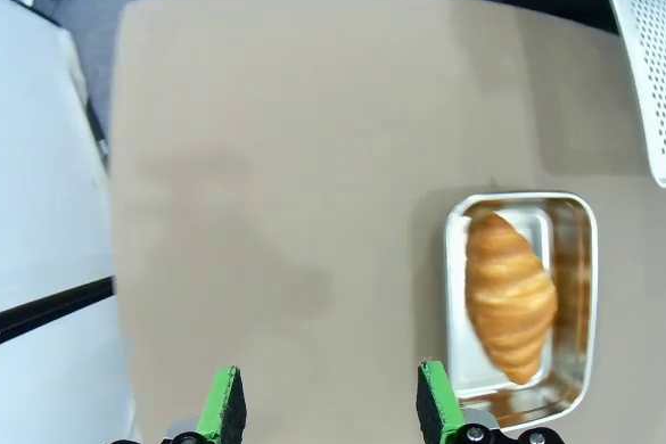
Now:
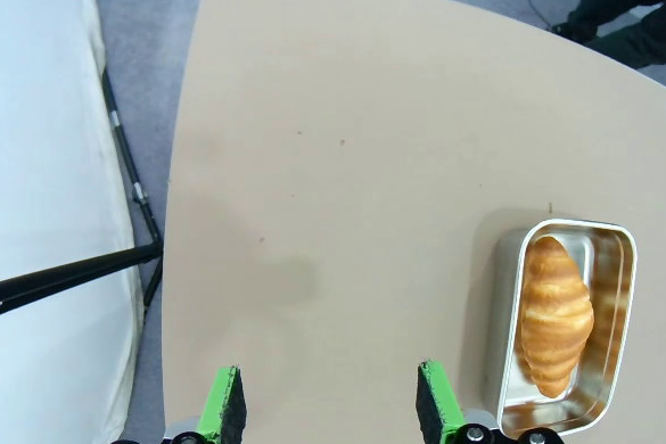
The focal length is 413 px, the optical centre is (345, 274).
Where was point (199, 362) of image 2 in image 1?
[157, 374]
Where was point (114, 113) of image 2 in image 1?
[102, 142]
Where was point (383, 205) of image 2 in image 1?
[310, 203]
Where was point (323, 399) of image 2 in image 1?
[277, 401]
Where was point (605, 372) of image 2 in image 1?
[577, 353]
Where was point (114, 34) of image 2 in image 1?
[93, 65]
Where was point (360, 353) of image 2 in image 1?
[307, 353]
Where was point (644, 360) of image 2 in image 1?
[632, 334]
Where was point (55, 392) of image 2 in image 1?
[68, 417]
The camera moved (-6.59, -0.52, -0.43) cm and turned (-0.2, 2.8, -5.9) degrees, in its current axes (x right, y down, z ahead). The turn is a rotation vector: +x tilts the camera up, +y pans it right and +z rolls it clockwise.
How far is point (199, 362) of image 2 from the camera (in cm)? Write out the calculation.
Same point in image 1: (157, 374)
Lens distortion: too large to triangulate
Depth by eye ≈ 32.0 cm
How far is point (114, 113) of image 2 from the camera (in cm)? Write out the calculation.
Same point in image 1: (102, 142)
Lens distortion: too large to triangulate
Depth by eye ≈ 112.5 cm
